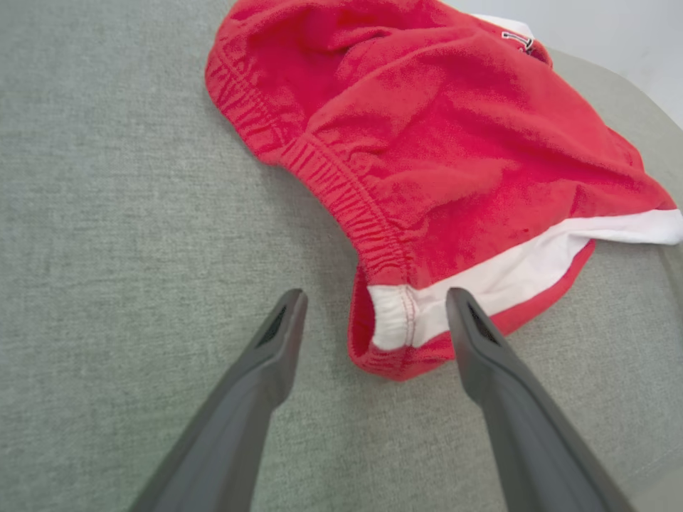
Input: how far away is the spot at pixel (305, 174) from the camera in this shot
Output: 122 mm
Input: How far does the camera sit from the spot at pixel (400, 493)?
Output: 119 mm
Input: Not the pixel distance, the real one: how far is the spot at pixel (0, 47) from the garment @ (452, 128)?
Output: 198 mm
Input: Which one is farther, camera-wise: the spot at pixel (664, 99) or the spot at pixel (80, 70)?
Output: the spot at pixel (664, 99)
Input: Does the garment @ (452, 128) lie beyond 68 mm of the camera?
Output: yes
